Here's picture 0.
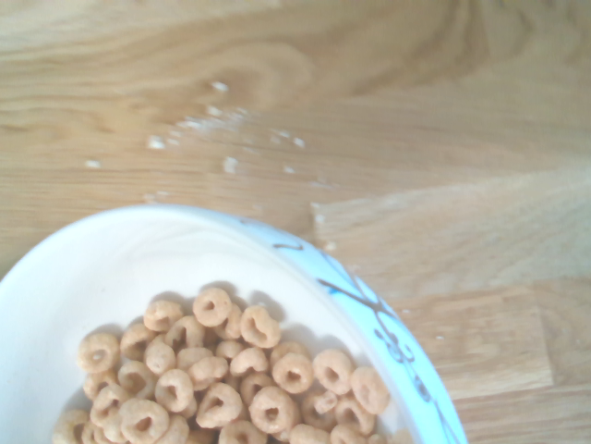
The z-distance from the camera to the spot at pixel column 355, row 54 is 27.5 centimeters.
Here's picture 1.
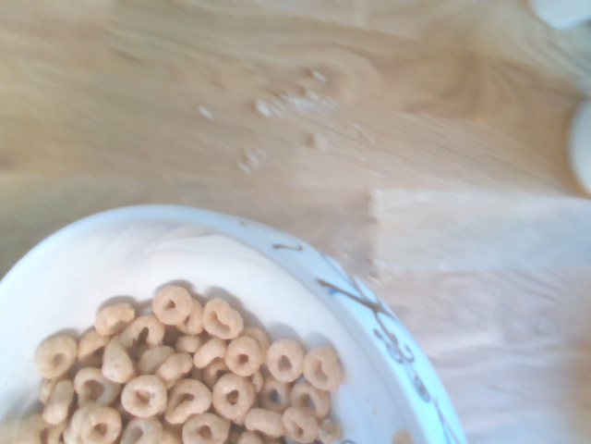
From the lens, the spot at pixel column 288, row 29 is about 31.0 centimeters away.
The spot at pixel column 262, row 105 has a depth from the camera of 29.6 centimeters.
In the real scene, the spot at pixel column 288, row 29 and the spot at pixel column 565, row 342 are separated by 28.2 centimeters, point to point.
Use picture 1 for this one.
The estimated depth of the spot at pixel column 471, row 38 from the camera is 38.2 centimeters.
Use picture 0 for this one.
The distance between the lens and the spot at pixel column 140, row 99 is 27.7 centimeters.
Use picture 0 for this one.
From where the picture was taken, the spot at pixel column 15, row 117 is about 27.7 centimeters away.
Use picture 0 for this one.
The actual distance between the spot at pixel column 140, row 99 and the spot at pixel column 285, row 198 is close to 8.7 centimeters.
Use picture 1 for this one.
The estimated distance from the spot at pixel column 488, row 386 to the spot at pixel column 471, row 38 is 22.8 centimeters.
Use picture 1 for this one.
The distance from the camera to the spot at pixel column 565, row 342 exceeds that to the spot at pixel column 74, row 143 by 14.7 centimeters.
